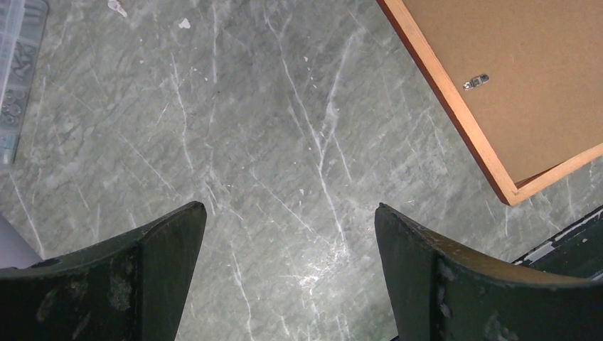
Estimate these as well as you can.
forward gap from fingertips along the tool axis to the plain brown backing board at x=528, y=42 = 22 cm
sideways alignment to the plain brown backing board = Right: 23 cm
